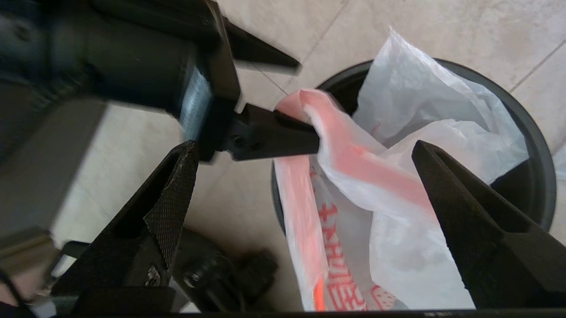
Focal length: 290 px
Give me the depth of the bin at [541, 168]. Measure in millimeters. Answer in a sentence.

The bin at [541, 168] appears at a camera distance of 224 mm.

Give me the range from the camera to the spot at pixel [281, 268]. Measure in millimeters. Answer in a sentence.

The spot at pixel [281, 268] appears at a camera distance of 638 mm.

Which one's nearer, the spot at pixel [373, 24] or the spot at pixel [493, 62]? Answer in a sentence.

Checking the spot at pixel [373, 24] against the spot at pixel [493, 62], the one with less depth is the spot at pixel [493, 62].

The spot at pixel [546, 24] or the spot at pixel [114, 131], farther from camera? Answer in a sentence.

Ranking the spot at pixel [546, 24] and the spot at pixel [114, 131] by depth, the farther comes out as the spot at pixel [114, 131].

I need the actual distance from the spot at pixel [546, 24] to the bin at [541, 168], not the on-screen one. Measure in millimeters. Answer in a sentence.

The direct distance between the spot at pixel [546, 24] and the bin at [541, 168] works out to 299 mm.

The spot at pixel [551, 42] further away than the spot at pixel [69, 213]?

No

